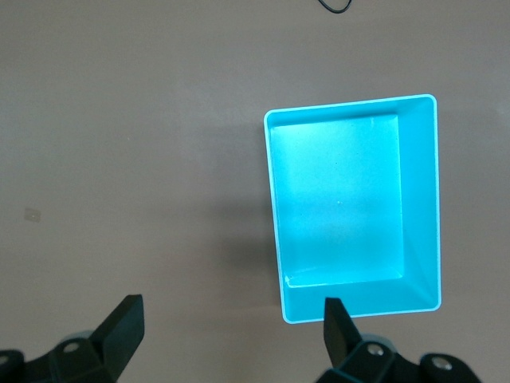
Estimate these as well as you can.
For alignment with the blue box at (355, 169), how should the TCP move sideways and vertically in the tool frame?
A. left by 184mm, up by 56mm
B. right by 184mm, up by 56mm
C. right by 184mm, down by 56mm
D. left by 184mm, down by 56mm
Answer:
B
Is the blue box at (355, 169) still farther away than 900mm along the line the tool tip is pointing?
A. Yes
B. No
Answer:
B
